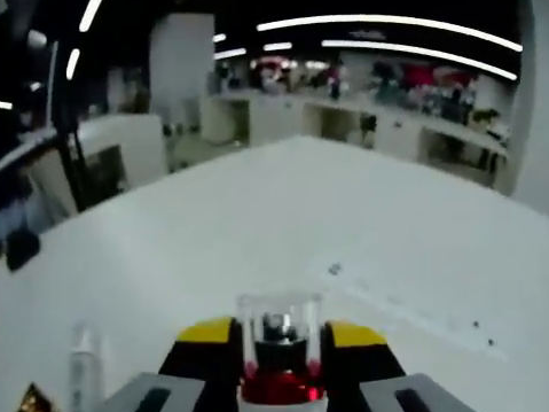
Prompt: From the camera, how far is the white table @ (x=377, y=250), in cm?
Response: approx. 32.7 centimeters

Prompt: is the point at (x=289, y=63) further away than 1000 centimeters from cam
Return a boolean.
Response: false

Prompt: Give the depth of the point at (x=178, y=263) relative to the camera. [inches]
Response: approx. 12.1 inches

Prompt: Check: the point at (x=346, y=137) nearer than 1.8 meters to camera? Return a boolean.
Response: false

